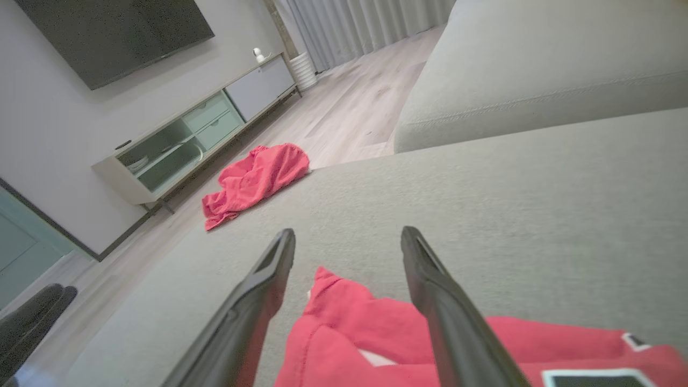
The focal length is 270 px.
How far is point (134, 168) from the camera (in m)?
1.753
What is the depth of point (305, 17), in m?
3.427
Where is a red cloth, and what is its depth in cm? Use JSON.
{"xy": [273, 165], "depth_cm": 46.2}
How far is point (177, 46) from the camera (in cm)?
212.4
